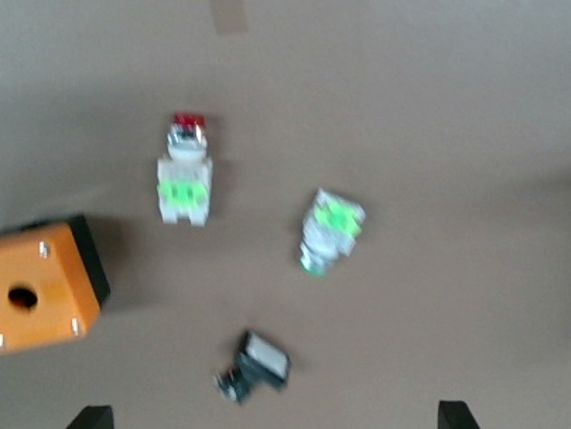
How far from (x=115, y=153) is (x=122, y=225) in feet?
0.197

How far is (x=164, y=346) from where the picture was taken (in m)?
0.490

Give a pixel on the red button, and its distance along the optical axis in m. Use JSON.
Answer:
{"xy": [188, 121], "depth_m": 0.410}

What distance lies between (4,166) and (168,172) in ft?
0.446

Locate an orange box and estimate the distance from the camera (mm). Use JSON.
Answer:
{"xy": [31, 285], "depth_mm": 402}

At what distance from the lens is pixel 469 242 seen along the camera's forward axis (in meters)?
0.458

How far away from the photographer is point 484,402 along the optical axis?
51.0cm

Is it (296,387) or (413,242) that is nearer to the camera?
(413,242)

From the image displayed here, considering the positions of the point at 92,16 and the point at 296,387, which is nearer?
the point at 92,16

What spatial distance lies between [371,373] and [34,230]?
310 millimetres

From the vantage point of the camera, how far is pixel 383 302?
476 millimetres

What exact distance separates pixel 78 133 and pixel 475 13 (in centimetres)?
31.6

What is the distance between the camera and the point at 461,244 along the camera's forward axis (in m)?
0.459

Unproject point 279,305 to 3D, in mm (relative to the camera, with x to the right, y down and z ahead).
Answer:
(-5, 78, 477)

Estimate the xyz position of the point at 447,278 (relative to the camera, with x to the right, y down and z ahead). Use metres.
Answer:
(0.141, 0.055, 0.469)

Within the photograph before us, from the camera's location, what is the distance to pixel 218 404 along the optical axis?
1.672ft

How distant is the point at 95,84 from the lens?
1.372ft

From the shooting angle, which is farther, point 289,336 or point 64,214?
point 289,336

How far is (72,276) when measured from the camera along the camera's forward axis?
0.410m
